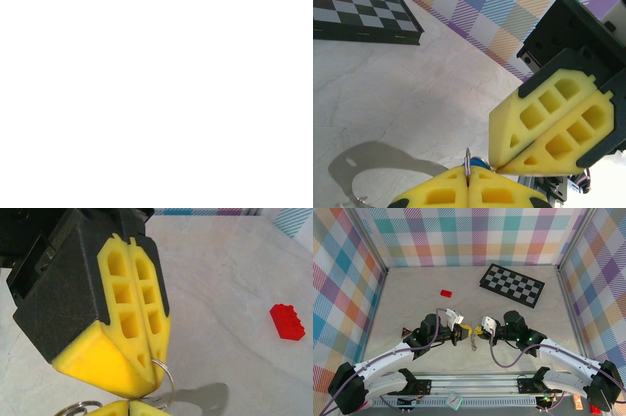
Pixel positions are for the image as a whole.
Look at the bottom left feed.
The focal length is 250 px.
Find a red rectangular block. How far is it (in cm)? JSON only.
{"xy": [287, 321], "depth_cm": 41.0}
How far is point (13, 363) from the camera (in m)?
0.33
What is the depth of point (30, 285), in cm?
12.3
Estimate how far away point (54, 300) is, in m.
0.10
